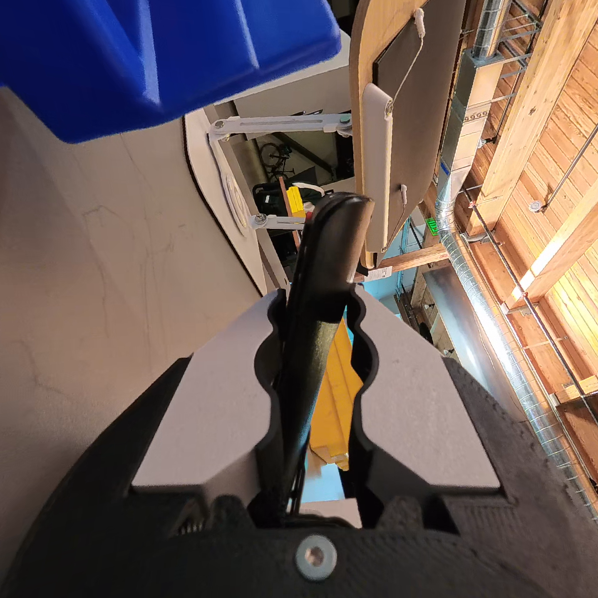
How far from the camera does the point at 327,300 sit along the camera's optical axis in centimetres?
12.3

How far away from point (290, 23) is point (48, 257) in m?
0.098

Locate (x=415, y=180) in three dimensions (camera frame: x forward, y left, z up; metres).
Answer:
(0.520, -0.182, 0.177)

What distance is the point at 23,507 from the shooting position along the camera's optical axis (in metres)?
0.077

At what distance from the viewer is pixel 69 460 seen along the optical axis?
92mm

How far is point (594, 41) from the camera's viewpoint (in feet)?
9.073

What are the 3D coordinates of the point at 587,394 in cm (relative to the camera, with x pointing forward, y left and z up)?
(307.4, -287.1, -95.9)

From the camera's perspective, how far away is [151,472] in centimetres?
6.4

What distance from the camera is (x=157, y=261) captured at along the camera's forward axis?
183 mm

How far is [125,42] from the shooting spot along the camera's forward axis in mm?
85

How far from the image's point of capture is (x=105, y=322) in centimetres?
12.6

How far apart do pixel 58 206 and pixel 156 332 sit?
6.1 cm

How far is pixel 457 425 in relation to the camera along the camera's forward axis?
0.228 ft

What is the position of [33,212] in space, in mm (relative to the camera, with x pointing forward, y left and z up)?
(111, 81, 25)

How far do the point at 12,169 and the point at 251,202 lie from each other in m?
0.549
